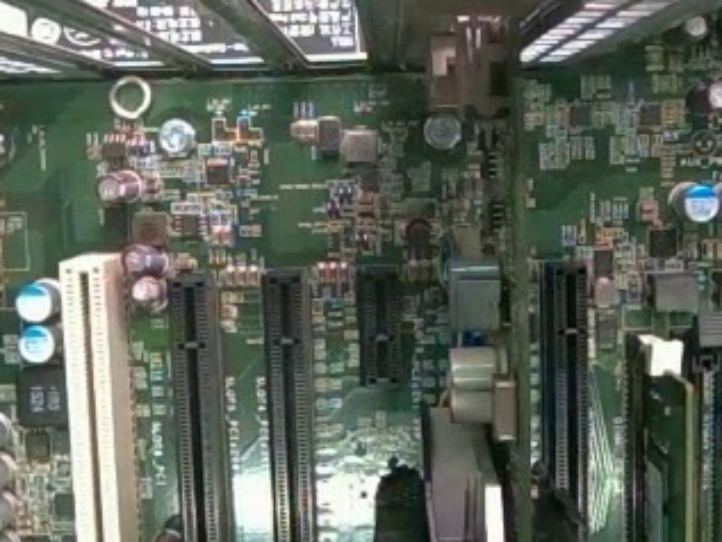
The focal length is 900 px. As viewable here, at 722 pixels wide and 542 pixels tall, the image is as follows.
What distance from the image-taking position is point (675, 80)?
194mm

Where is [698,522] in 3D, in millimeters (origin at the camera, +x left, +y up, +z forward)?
(-75, -56, 197)

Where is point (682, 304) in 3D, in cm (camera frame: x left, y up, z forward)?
(-7.2, -0.7, 19.6)

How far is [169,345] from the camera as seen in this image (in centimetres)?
20.5

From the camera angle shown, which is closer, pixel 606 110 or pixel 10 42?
pixel 10 42

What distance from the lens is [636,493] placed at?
202mm

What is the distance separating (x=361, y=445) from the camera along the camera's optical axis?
0.207 metres

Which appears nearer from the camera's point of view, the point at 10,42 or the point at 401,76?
the point at 10,42

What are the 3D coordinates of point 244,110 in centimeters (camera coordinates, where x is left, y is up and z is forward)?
(2.5, 3.6, 19.9)

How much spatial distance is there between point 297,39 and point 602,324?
0.094m

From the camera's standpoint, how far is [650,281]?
20.0cm

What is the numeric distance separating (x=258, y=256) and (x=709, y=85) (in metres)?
0.106

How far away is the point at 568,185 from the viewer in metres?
0.198

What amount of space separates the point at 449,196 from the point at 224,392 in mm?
67

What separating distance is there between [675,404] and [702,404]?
0.070 feet

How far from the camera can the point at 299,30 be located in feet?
0.490

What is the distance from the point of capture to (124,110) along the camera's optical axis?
20.0cm

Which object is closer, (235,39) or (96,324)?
(235,39)

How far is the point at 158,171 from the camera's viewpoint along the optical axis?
7.92 inches

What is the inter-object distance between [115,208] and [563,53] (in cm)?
10.3

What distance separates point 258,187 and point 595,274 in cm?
7.8
